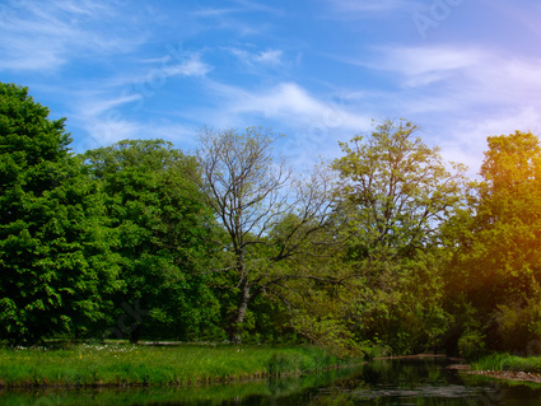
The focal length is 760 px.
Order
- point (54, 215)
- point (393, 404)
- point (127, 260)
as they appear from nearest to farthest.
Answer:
point (393, 404)
point (54, 215)
point (127, 260)

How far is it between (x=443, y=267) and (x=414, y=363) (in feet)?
29.4

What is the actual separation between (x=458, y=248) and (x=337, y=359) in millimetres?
10545

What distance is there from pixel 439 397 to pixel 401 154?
25.6 m

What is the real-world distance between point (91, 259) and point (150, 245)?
31.3ft

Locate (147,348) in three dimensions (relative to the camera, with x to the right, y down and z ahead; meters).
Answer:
(-5.99, 7.27, 40.09)

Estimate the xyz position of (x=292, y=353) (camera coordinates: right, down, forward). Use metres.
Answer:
(1.26, 7.93, 40.84)

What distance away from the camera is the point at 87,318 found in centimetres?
4270

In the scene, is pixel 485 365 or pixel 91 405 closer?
pixel 91 405

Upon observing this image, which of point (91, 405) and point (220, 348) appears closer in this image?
point (91, 405)

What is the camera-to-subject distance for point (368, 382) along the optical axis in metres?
36.4

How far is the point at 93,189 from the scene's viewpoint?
41497 mm

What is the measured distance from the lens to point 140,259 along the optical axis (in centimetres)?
4709

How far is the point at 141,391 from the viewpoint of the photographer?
3160 centimetres

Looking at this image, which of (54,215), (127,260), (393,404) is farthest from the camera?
(127,260)

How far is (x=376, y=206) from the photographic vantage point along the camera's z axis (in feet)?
167

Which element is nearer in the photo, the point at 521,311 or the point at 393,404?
the point at 393,404

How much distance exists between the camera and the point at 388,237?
49.8m

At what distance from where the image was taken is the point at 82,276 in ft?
125

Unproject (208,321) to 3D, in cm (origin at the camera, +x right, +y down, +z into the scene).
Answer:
(-391, 782, 5213)

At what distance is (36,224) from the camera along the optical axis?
37.1m

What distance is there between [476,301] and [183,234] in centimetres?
1918

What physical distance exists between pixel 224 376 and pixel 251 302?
1275 cm
